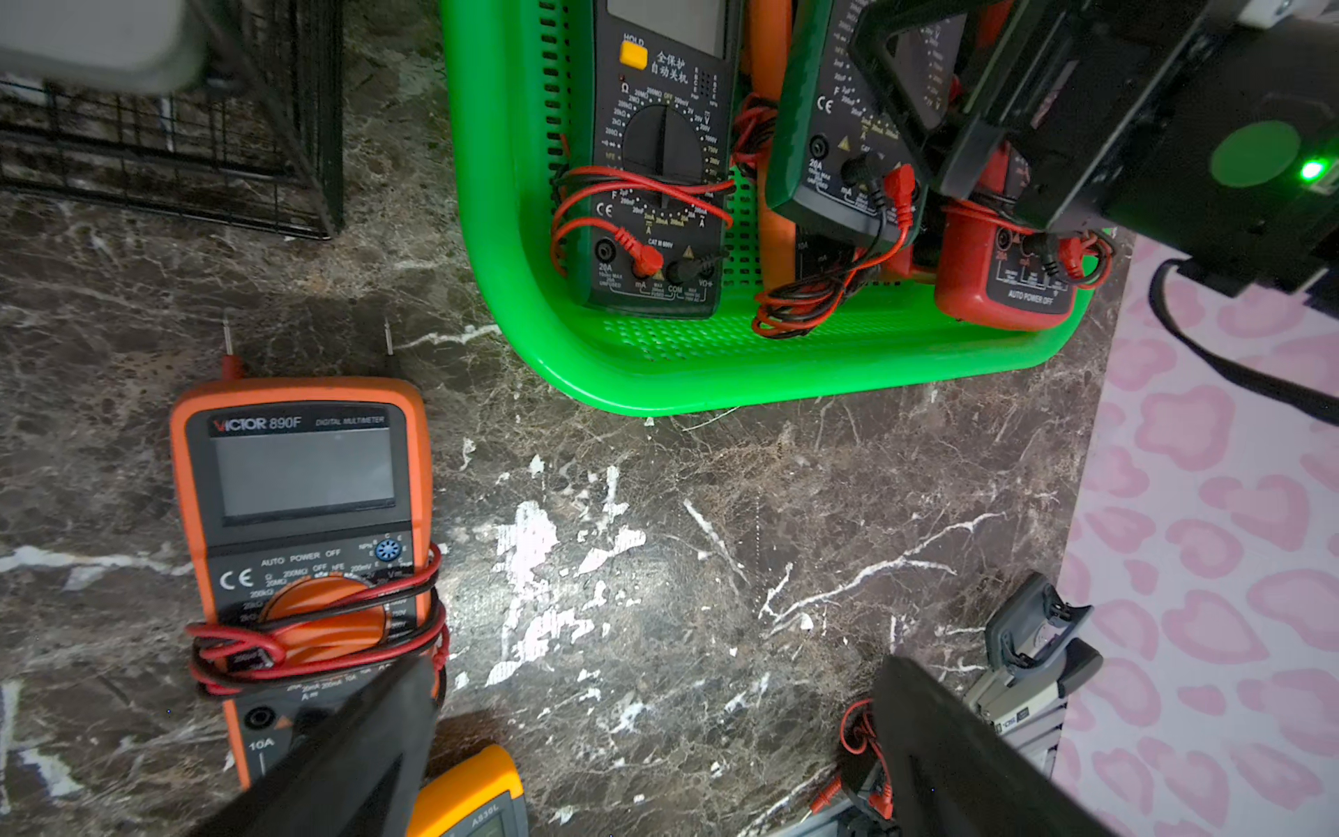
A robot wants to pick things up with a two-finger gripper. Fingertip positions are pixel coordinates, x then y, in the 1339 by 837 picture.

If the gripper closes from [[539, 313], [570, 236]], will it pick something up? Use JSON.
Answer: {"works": false, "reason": "misses"}

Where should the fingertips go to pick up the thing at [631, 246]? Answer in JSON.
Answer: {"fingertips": [[603, 280], [633, 213]]}

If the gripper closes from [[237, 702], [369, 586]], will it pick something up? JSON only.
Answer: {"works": false, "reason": "slips"}

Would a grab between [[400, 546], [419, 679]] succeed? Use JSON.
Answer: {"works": false, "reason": "slips"}

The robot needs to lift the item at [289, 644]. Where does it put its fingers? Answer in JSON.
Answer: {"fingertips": [[315, 550], [333, 714]]}

